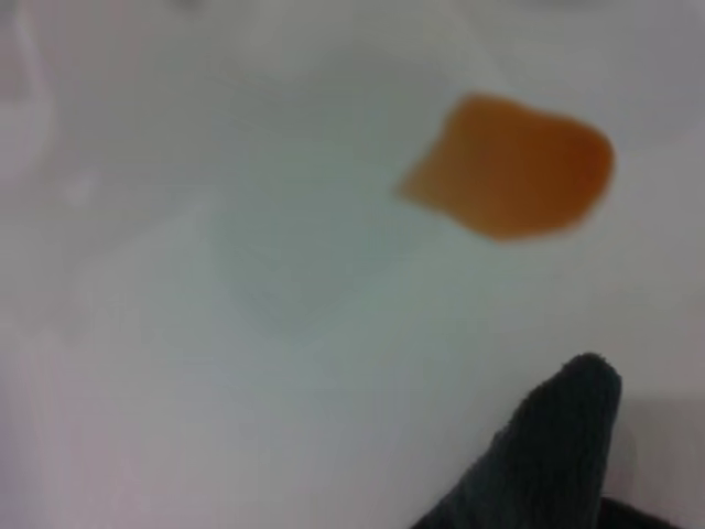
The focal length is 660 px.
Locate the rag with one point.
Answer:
(540,451)

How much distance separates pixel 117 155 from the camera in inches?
9.62

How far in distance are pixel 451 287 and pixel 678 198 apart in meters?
0.092

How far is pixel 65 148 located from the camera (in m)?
0.245

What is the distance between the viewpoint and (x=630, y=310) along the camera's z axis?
0.798 ft

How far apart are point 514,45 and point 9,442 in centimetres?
23.3

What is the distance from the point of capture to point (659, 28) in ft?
0.882

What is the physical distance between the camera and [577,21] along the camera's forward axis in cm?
26.7

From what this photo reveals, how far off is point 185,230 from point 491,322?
0.115m

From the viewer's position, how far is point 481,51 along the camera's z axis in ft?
0.855

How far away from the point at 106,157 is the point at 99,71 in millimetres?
35

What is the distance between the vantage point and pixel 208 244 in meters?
0.238

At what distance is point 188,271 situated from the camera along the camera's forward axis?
0.775ft

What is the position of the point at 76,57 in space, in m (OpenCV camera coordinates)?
(-0.107, -0.079, 0.254)

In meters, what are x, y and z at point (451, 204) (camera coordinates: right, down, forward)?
(0.034, -0.023, 0.245)
